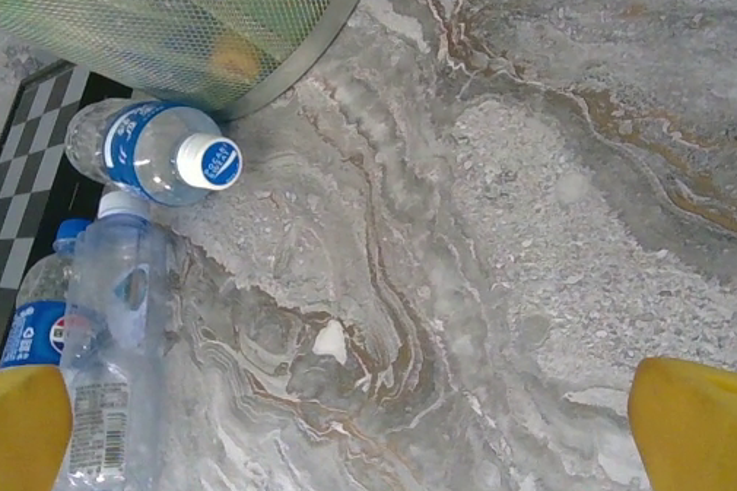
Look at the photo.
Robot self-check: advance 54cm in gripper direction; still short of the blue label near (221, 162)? No
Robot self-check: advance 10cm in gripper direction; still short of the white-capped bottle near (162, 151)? Yes
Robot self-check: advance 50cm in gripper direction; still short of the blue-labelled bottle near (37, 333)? No
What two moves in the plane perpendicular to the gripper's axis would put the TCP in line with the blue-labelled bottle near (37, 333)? Left by 19.3cm and down by 17.0cm
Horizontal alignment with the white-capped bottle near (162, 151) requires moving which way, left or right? Left
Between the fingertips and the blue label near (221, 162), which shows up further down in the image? The fingertips
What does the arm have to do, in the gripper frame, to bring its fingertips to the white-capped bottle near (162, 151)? Left by 10.2cm, down by 5.2cm and forward by 22.5cm
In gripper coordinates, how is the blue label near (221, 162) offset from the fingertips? Left by 6.8cm, down by 5.6cm and forward by 21.8cm
